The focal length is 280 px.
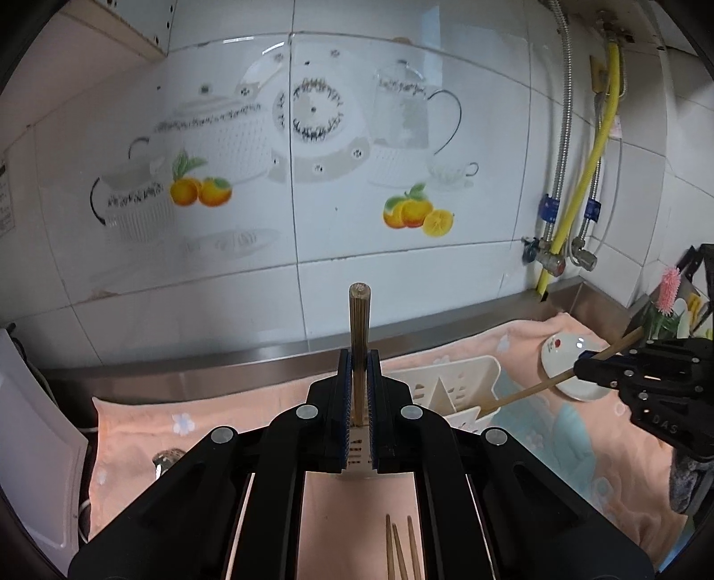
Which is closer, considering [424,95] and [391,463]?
[391,463]

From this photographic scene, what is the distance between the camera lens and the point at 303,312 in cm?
33.2

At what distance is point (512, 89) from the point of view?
25.7cm

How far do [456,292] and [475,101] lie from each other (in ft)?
0.904

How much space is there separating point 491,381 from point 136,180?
1.466 ft

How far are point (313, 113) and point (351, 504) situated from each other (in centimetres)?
43.0

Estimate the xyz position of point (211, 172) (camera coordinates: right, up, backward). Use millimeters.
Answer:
(-141, 110, -219)

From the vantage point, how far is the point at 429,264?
14.06 inches

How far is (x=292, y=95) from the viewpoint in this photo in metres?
0.207

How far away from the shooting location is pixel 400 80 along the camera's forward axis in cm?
22.6

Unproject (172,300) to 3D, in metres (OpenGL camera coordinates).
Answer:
(-0.216, -0.013, -0.265)

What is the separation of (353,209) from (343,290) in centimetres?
10.1

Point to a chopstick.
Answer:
(359,339)

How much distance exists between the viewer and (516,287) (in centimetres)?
45.3

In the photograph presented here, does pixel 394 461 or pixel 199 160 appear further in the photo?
pixel 199 160

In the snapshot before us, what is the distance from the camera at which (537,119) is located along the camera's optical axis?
29.0 cm

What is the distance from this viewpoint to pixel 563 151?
284 mm

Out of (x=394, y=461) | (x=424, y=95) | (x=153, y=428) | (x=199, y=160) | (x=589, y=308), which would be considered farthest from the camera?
(x=589, y=308)
